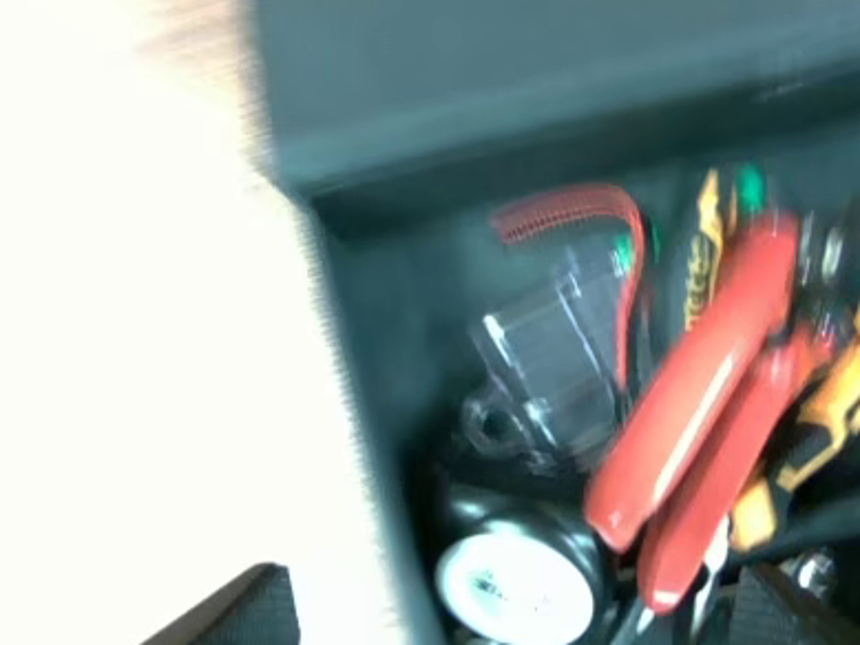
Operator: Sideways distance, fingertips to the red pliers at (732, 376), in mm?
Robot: It comes to 52 mm to the right.
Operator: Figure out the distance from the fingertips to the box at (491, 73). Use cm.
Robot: Around 12 cm, I'd say.
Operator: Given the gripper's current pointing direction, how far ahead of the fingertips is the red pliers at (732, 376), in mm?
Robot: 82 mm.
